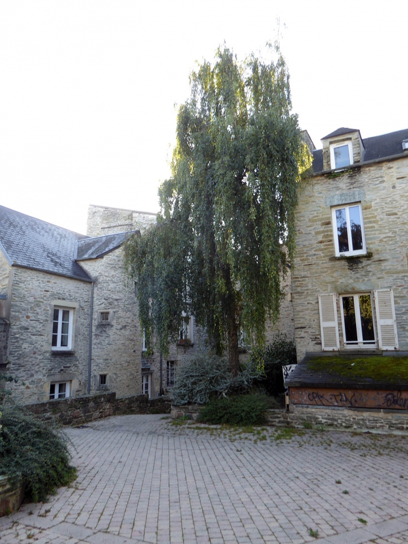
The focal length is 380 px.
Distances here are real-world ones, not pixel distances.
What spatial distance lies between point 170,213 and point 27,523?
8.08 metres

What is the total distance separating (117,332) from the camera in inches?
555

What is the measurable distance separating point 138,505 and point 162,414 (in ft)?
26.0

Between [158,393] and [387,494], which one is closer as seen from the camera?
[387,494]

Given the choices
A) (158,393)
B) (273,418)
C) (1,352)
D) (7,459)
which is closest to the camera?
(7,459)

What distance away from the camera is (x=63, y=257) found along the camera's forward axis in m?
13.9

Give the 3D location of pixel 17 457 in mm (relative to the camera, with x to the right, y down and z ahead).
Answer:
(-2067, 2051, 4172)

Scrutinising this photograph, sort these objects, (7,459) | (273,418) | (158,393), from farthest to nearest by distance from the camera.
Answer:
(158,393)
(273,418)
(7,459)

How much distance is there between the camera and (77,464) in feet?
18.8

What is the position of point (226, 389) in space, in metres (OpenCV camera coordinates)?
(0.58, 3.07, 9.85)

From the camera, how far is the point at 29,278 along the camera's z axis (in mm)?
11438

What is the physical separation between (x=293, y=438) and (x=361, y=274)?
4.60 meters

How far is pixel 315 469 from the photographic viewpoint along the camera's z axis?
541 centimetres

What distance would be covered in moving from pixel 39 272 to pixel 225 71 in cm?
810

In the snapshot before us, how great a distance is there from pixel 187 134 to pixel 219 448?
8.30 m

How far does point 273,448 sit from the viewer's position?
6.79 m

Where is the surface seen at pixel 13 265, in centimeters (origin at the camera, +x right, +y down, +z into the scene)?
(-554, -18, 1091)

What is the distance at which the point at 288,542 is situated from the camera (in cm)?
326

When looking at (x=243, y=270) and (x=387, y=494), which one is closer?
(x=387, y=494)

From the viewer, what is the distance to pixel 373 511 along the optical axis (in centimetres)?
386

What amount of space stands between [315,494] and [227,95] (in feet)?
30.7

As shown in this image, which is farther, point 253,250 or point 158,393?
point 158,393

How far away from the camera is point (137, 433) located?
8508mm
